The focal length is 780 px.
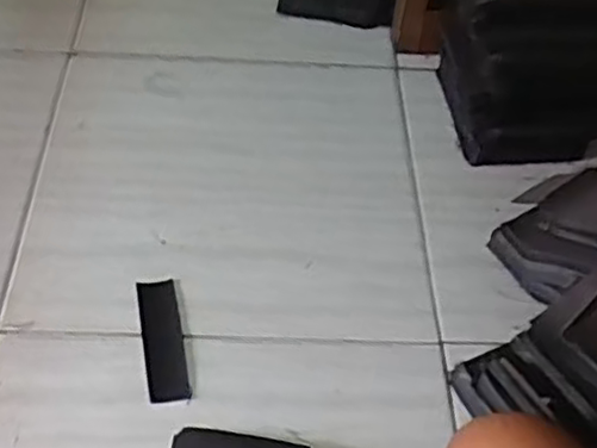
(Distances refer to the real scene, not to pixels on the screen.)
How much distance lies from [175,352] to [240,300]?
79 mm

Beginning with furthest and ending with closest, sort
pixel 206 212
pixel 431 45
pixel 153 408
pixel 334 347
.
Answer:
pixel 431 45
pixel 206 212
pixel 334 347
pixel 153 408

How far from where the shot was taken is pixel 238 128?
874mm

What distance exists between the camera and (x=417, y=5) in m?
0.924

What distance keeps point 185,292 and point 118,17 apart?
1.376 ft

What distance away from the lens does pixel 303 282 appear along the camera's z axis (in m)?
0.747

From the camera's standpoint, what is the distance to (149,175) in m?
0.814

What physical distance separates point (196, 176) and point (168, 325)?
0.624ft

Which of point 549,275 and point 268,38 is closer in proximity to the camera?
point 549,275

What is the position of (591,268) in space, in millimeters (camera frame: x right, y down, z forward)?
(245, 37, 654)

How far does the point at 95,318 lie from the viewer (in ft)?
2.284

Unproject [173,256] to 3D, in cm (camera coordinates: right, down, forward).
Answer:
(-11.9, 3.1, 73.7)

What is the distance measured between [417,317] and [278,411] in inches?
6.52

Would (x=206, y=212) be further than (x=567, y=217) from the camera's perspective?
Yes

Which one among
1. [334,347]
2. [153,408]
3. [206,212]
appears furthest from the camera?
[206,212]

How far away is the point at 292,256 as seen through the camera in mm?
765

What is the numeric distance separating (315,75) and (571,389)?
504 millimetres

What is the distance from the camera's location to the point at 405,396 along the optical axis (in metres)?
0.669

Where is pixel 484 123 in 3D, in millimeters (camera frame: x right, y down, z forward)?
(195, -106, 818)

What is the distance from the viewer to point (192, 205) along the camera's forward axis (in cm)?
79.3

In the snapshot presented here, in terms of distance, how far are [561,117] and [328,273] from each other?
0.301 metres

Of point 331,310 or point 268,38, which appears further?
point 268,38

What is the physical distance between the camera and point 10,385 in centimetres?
64.6
